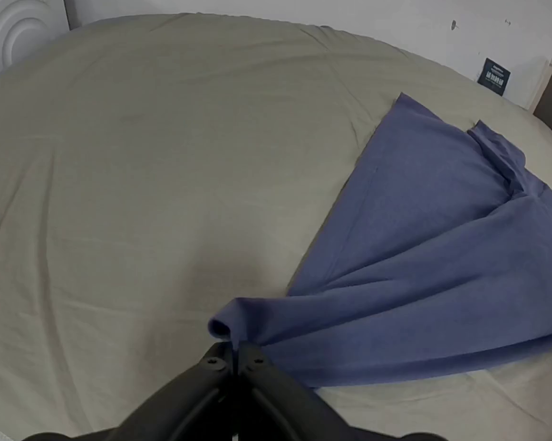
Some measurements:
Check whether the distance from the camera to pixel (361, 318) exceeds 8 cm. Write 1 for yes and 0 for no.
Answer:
1
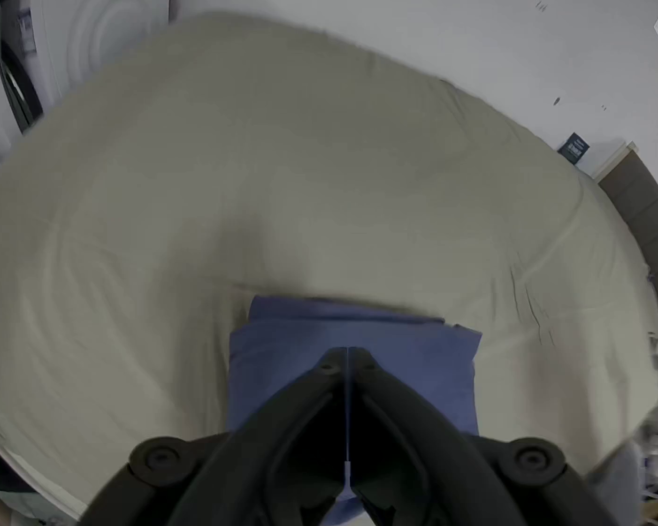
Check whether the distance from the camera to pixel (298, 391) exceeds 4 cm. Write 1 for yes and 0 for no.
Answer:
1
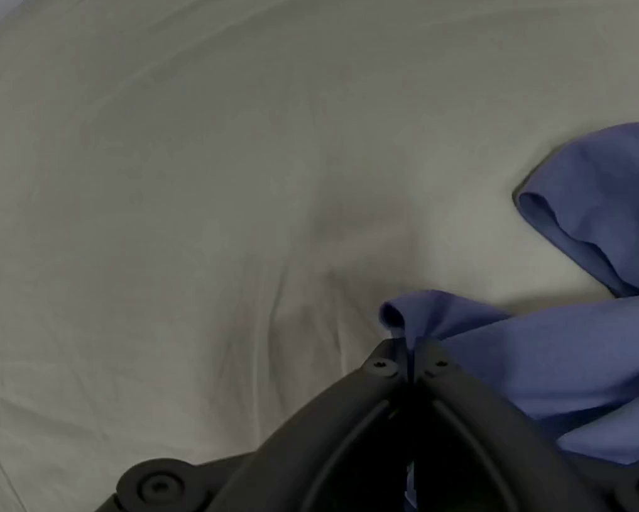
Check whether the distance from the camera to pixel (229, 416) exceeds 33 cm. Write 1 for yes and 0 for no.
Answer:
0
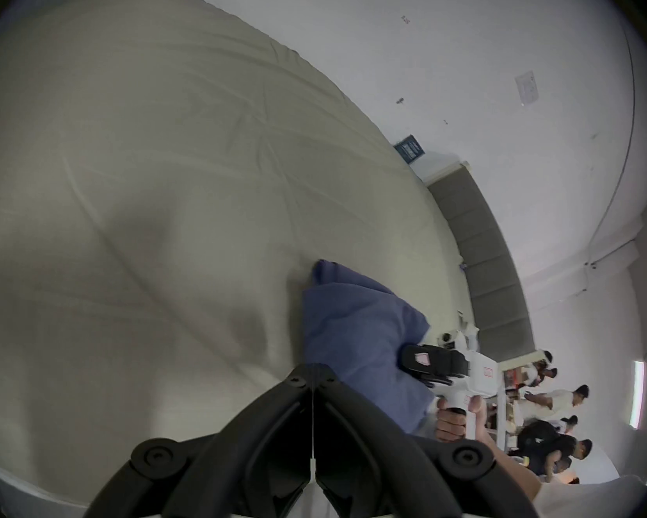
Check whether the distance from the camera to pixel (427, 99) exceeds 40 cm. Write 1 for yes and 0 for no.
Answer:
1
